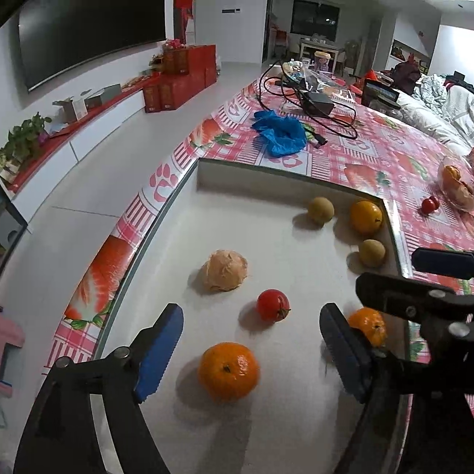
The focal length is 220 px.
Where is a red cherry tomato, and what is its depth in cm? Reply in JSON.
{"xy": [273, 308], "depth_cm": 14.5}
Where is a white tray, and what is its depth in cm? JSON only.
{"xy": [295, 423], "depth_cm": 11.7}
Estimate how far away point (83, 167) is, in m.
1.125
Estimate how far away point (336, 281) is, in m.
0.185
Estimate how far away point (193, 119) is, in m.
1.528
